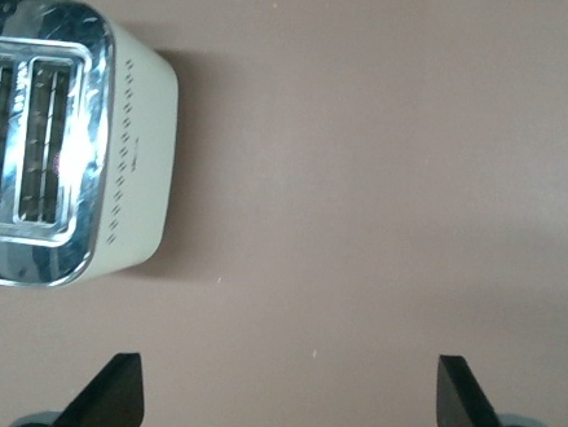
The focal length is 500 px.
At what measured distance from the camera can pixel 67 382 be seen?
62.6 centimetres

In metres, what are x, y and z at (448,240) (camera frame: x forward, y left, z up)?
(0.557, -0.186, -0.030)

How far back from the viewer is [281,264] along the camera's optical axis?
0.585 m

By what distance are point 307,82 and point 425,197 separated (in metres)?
0.190

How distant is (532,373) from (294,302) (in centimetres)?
28.0

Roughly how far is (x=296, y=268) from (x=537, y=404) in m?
0.311

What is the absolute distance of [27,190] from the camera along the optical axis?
452mm

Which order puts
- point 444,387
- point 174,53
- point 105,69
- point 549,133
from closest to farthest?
point 444,387
point 105,69
point 549,133
point 174,53

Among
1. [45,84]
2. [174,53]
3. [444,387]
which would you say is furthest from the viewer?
[174,53]

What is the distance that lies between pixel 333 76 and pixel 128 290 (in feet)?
1.143

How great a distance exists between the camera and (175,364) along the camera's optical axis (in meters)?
0.607

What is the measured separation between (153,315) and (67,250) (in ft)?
0.643

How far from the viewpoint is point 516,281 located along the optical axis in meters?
0.548

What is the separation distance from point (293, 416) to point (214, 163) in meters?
0.307

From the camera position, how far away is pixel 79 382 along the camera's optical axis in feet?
2.048

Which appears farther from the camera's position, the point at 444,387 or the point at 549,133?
the point at 549,133

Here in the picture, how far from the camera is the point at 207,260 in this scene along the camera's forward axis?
1.961ft

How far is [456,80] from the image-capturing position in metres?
0.552

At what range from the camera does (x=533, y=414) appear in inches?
21.60

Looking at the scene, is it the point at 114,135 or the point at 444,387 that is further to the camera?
the point at 114,135

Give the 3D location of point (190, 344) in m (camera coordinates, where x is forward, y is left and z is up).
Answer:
(0.603, 0.108, -0.154)

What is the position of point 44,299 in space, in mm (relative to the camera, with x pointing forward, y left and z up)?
(629, 288, -103)
